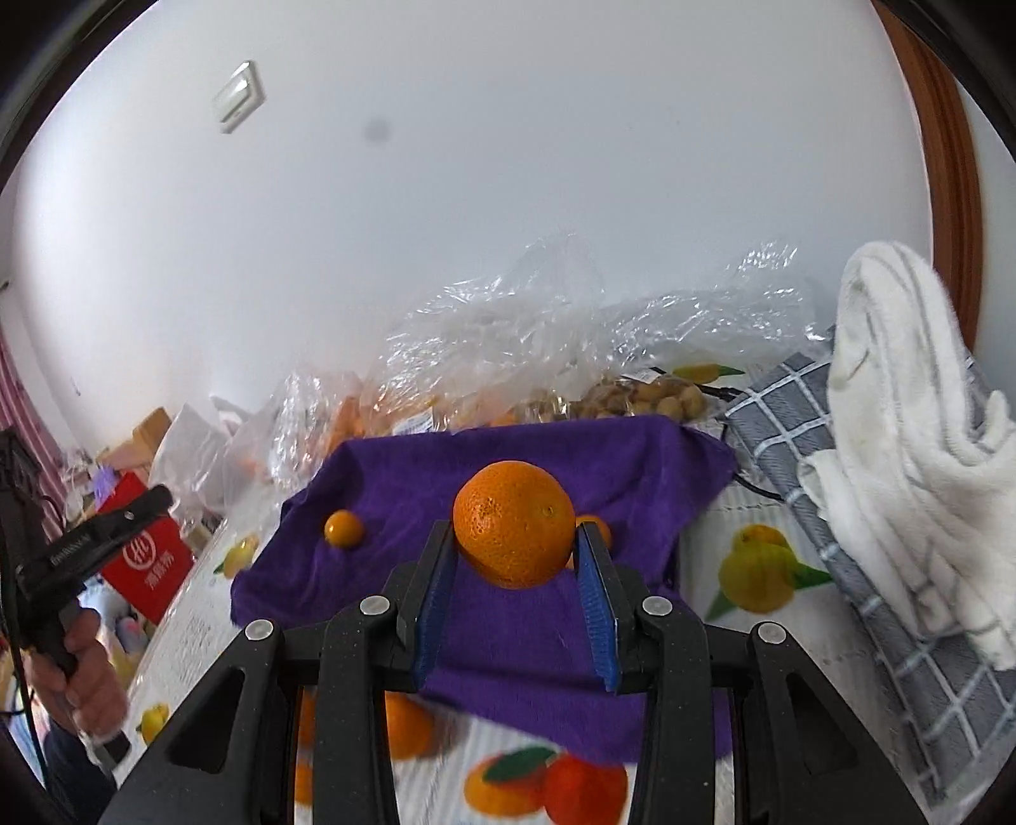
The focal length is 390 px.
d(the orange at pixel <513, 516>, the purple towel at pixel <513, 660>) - 14 cm
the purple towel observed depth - 19 cm
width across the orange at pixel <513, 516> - 3 cm
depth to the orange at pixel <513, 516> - 11 cm
